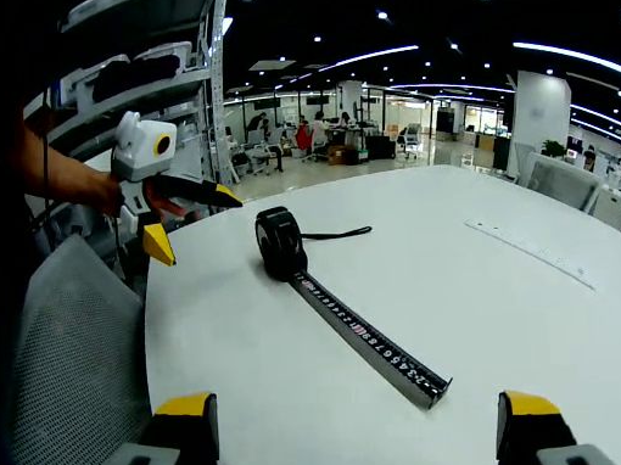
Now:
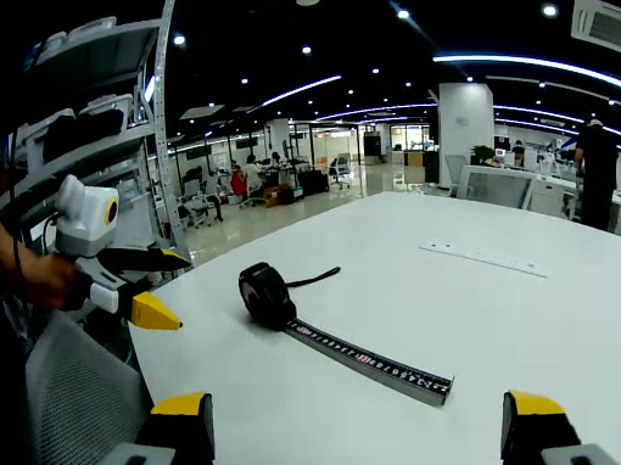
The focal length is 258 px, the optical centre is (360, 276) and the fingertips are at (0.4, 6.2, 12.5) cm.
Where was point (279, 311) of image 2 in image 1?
[288, 260]
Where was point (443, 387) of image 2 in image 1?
[436, 388]
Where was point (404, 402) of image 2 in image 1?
[386, 393]
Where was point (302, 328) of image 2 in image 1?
[307, 282]
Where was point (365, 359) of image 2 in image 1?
[360, 331]
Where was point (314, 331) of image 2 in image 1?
[318, 288]
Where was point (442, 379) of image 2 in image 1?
[438, 378]
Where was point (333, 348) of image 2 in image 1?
[330, 310]
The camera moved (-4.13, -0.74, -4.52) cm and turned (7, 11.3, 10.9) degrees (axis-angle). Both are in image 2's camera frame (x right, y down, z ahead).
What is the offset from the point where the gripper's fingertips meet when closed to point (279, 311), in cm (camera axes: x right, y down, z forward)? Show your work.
Same point in image 1: (288, 260)
Lens distortion: small
With the camera's turn undone = (288, 260) rotated by (-7, -11.3, -10.9) degrees = (230, 312)
Parallax in x = 230 - 279 = -49 px
Pixels from centre = 230 - 360 = -130 px
Depth = (focal length * move right - pixels from centre * move ahead) / parallax = (258 * (-4.13) - (-130) * (-4.52)) / (-49) = (-1065.54 - 587.6) / (-49) = -1653.14 / (-49) = 33.7 cm
Right of the camera: about -11.0 cm
Down from the camera: about 4.8 cm
Offset = (right, down, depth) - fingertips = (-11.0, 4.8, 33.7) - (0.4, 6.2, 12.5) = (-11.4, -1.4, 21.2) cm
If I closed now, would that point be between the fingertips? no
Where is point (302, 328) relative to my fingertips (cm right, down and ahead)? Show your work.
Same point in image 1: (307, 282)
Lens distortion: small
With the camera's turn undone = (307, 282) rotated by (-7, -11.3, -10.9) degrees = (256, 331)
Parallax in x = 256 - 302 = -46 px
Pixels from centre = 256 - 360 = -104 px
Depth = (focal length * move right - pixels from centre * move ahead) / parallax = (258 * (-4.13) - (-104) * (-4.52)) / (-46) = (-1065.54 - 470.08) / (-46) = -1535.62 / (-46) = 33.4 cm
Right of the camera: about -7.8 cm
Down from the camera: about 6.9 cm
Offset = (right, down, depth) - fingertips = (-7.8, 6.9, 33.4) - (0.4, 6.2, 12.5) = (-8.2, 0.7, 20.9) cm
If I closed now, would that point be between the fingertips? no
